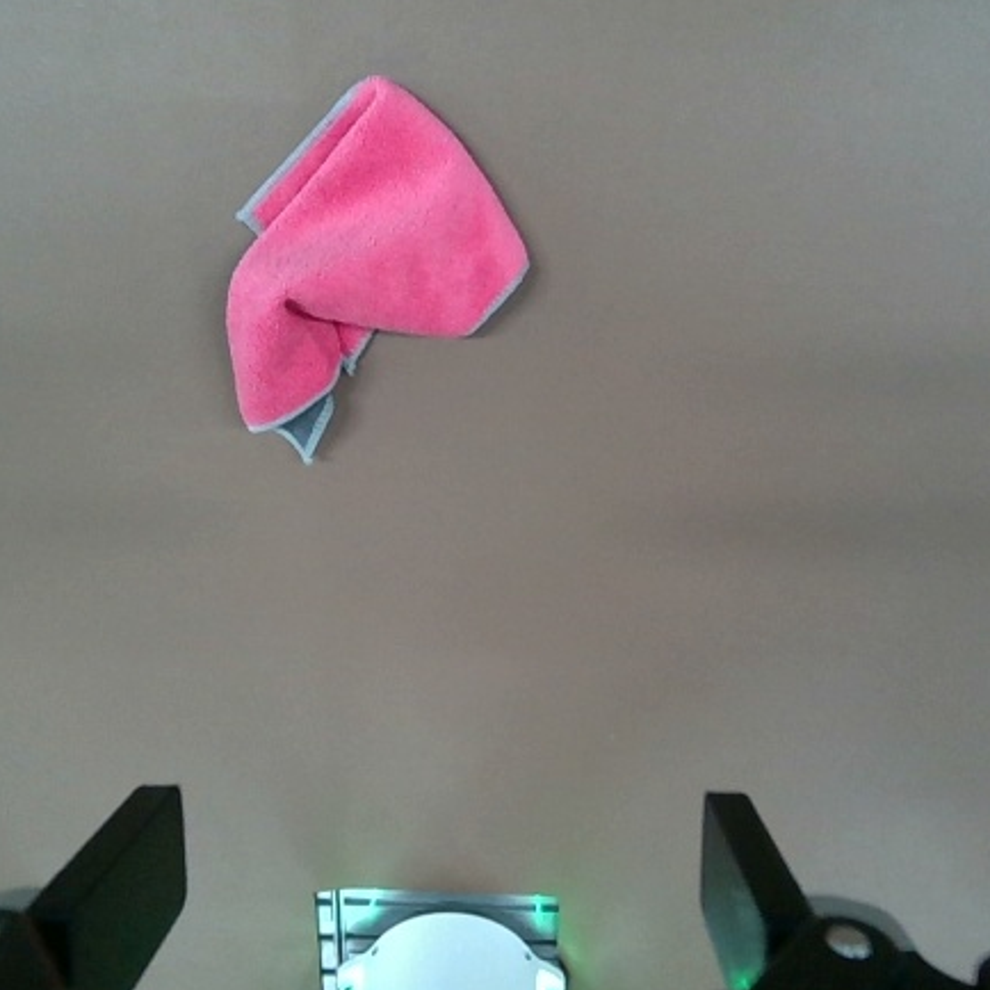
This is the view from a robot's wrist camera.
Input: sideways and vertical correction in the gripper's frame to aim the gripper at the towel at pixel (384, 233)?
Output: Shift 5.5 cm to the left and 16.1 cm up.
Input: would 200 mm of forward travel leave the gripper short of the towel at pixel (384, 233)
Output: yes
